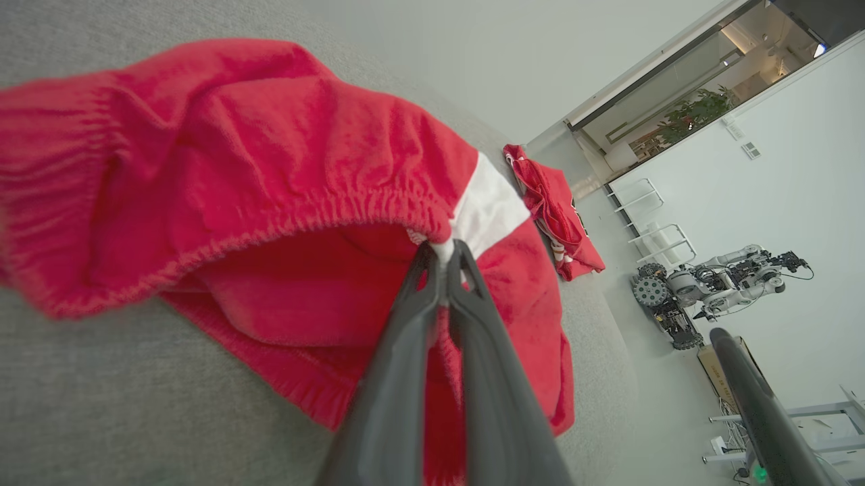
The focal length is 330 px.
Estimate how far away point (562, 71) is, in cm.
87.4
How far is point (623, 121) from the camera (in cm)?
406.3
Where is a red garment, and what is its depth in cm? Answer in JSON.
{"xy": [220, 179], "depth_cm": 8.2}
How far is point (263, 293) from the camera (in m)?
0.117
